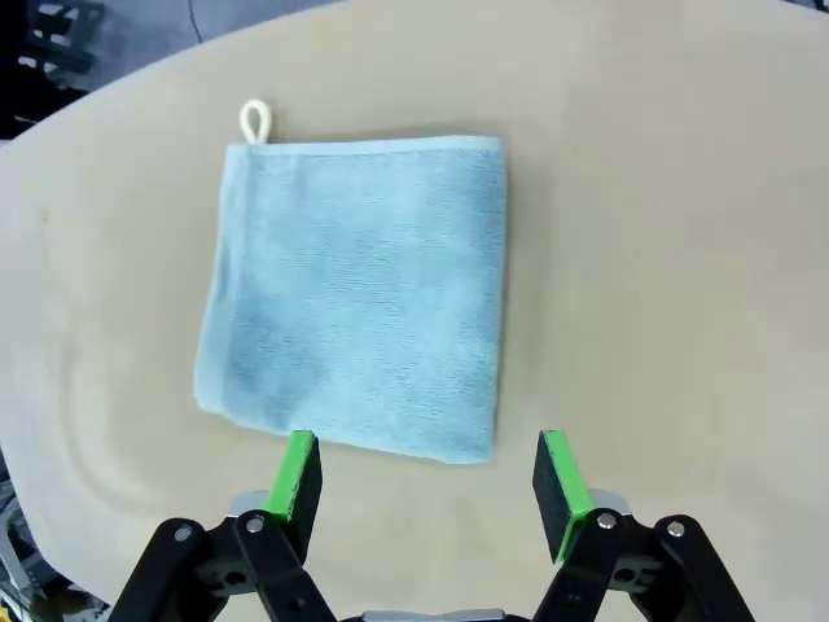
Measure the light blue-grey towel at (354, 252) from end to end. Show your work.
Actual size: about 18.3 cm
Endpoints: (341, 443), (362, 143)
Apparent size = sqrt((362 - 341)^2 + (443 - 143)^2) = 301 px
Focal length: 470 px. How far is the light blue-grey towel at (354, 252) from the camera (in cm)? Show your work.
Distance from the camera = focal length * actual size / apparent size = 470 * 18.3 / 301 = 28.6 cm
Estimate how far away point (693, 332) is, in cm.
22.6
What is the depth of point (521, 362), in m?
0.256
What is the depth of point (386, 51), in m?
0.244
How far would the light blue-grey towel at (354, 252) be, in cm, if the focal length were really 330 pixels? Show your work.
Distance from the camera = focal length * actual size / apparent size = 330 * 18.3 / 301 = 20.1 cm
